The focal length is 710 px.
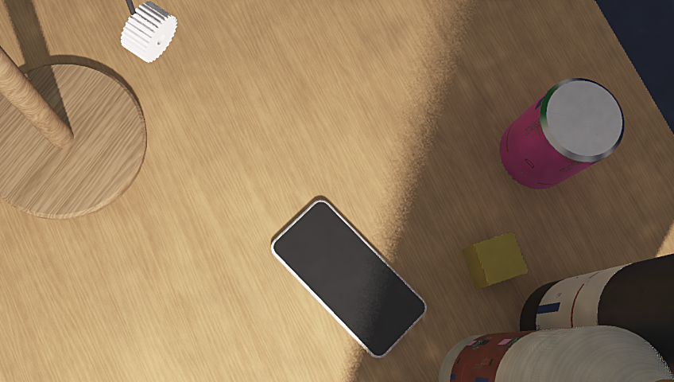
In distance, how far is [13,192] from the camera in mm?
620

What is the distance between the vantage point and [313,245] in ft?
2.115

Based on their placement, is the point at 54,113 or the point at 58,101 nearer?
the point at 54,113

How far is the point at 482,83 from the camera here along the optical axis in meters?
0.708

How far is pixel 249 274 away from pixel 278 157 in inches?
4.44

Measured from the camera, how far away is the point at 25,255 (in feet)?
2.044

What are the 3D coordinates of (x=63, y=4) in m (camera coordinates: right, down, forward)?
(-0.261, -0.178, 0.678)

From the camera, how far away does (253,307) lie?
2.083 ft

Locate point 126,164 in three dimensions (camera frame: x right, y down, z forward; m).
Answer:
(-0.189, -0.024, 0.637)

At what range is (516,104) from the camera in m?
0.707

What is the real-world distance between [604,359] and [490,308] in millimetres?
266

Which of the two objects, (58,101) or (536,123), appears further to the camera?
(58,101)

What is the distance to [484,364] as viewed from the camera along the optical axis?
1.719ft

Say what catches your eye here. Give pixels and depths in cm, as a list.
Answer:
- block (494, 260): 62.8 cm
- can (562, 134): 58.5 cm
- phone (349, 278): 64.2 cm
- gear (149, 31): 33.1 cm

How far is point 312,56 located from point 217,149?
13.2 centimetres

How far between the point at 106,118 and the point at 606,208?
482 millimetres

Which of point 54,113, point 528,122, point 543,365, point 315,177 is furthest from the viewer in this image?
point 315,177

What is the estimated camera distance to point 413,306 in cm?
64.3
